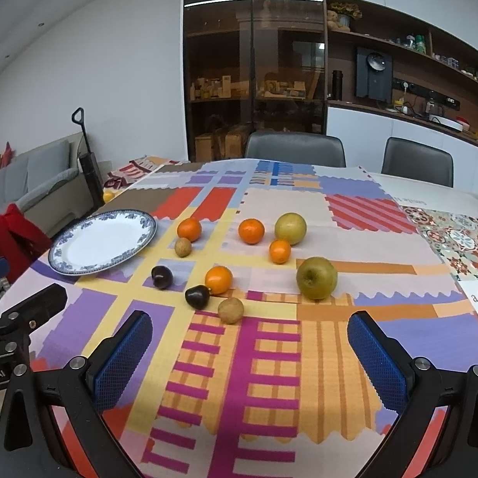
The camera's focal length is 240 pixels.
Q1. If the camera had to dodge the plate @ (107, 239), which way should it dodge, left or right?
A1. right

Q2. If the camera swivels sideways, in which direction, right or left, is the plate @ (107, 239) lost before it is ever centred?
A2. right

